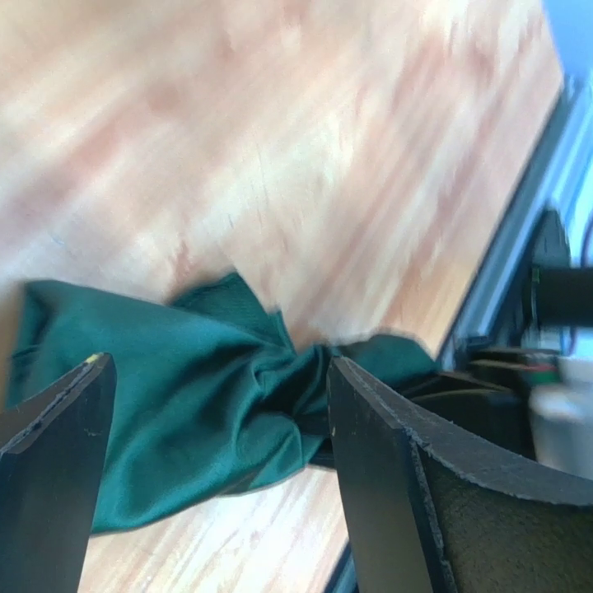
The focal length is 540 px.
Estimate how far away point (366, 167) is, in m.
0.339
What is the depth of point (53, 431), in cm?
9.4
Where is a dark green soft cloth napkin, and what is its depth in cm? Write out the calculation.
Position in the image: (221, 425)
Edges: (218, 280), (225, 494)
Apparent size = sqrt((225 - 218)**2 + (494 - 280)**2) = 214 px
Physical size ~ 9.7 cm
Distance from the camera = focal length * physical size / apparent size = 540 * 9.7 / 214 = 24.5 cm
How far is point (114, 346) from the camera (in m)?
0.211
